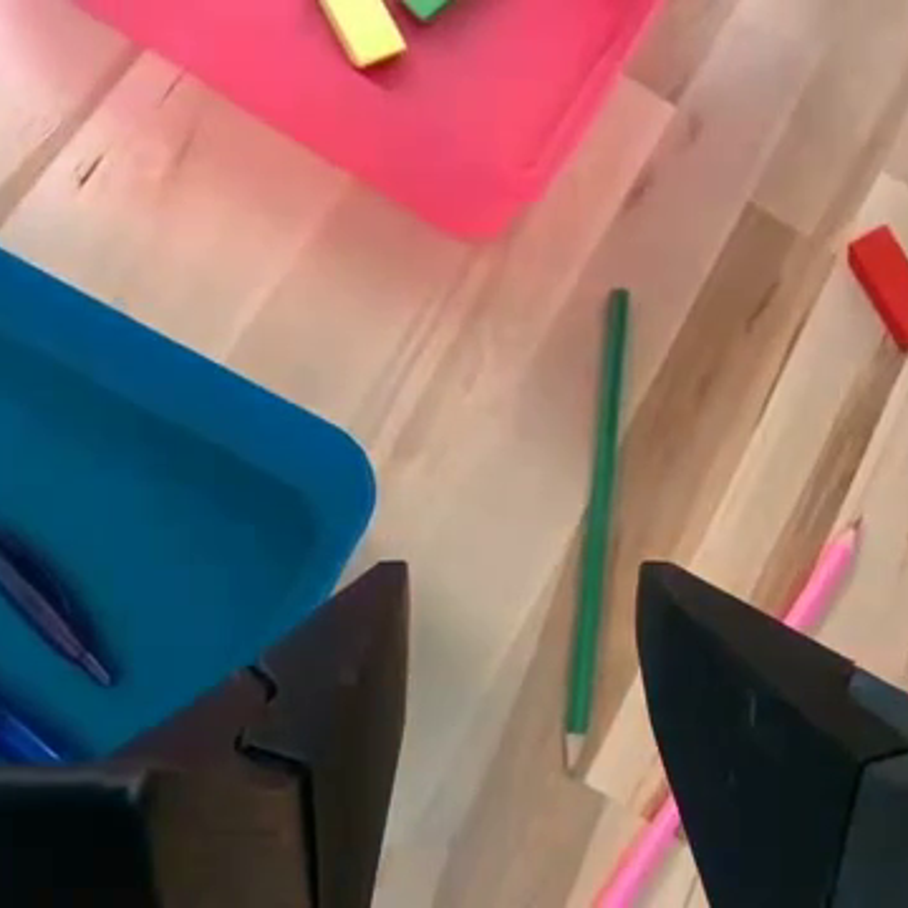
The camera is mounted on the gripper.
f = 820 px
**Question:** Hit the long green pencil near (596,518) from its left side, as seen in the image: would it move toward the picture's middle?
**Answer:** No.

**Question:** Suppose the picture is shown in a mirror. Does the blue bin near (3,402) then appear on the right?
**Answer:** Yes.

